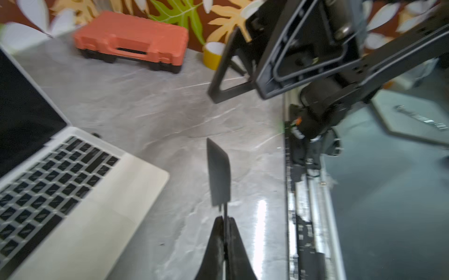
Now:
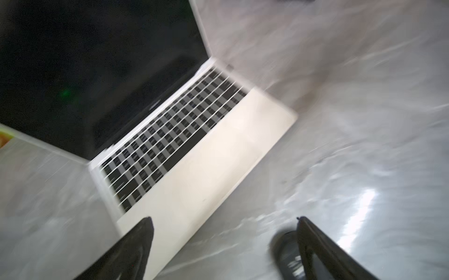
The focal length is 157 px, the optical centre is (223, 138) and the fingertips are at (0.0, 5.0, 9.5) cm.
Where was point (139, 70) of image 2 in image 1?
out of view
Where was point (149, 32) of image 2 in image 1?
out of view
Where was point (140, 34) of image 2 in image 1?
out of view
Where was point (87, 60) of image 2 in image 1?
out of view
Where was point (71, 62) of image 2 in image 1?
out of view
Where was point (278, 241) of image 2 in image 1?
out of view
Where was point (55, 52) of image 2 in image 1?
out of view
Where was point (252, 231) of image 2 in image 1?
out of view
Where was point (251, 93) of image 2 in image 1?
[121, 161]
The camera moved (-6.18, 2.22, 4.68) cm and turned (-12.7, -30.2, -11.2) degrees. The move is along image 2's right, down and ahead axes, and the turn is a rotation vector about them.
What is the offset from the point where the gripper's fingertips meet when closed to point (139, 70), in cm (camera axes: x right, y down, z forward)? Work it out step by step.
In image 1: out of view, so can't triangulate
Depth by eye ≈ 26.1 cm
Right of the camera ≈ -13.9 cm
Down from the camera ≈ -10.5 cm
Offset = (right, down, depth) - fingertips = (-13.9, -10.5, 26.1) - (0.0, 5.0, 9.5) = (-13.9, -15.5, 16.6) cm
Would the fingertips close on that exact spot? no
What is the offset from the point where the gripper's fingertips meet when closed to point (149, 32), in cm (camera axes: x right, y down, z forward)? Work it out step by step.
In image 1: out of view, so can't triangulate
Depth by eye ≈ 23.1 cm
Right of the camera ≈ -10.9 cm
Down from the camera ≈ -14.7 cm
Offset = (right, down, depth) - fingertips = (-10.9, -14.7, 23.1) - (0.0, 5.0, 9.5) = (-10.9, -19.7, 13.6) cm
Would the fingertips close on that exact spot? no
